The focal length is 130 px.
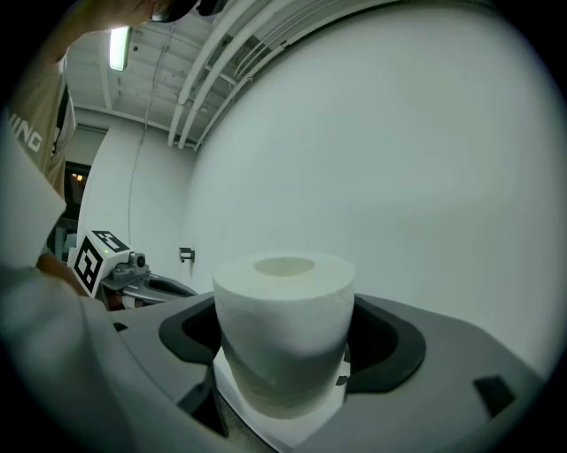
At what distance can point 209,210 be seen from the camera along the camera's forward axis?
824 millimetres

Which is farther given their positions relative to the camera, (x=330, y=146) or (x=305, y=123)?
(x=305, y=123)

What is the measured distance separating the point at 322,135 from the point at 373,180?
19.8cm

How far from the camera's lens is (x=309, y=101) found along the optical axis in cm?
38.1

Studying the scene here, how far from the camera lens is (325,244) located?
27.5 cm

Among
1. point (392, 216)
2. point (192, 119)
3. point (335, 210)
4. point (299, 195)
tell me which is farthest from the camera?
point (192, 119)

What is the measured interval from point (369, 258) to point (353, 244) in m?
0.041

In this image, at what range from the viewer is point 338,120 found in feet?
0.971

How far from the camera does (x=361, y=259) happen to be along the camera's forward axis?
22.4cm

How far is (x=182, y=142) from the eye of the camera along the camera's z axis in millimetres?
1608

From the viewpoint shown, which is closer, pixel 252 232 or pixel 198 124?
pixel 252 232

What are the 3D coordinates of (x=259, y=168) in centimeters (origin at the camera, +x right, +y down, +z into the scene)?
(-9.7, -22.0, 49.4)

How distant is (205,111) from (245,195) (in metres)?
1.665

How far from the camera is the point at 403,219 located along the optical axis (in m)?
0.186

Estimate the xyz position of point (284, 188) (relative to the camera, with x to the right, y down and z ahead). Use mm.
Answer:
(3, -105, 382)

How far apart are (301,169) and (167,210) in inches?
86.09

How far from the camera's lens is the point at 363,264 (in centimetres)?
21.9
